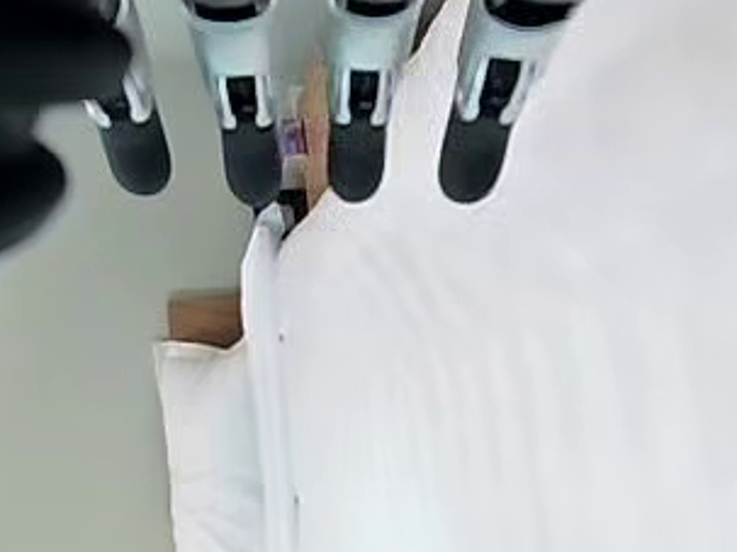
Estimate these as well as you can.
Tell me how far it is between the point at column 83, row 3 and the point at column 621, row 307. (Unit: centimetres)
32.2
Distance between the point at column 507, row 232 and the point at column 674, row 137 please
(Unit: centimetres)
14.6
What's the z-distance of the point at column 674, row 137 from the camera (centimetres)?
32.2
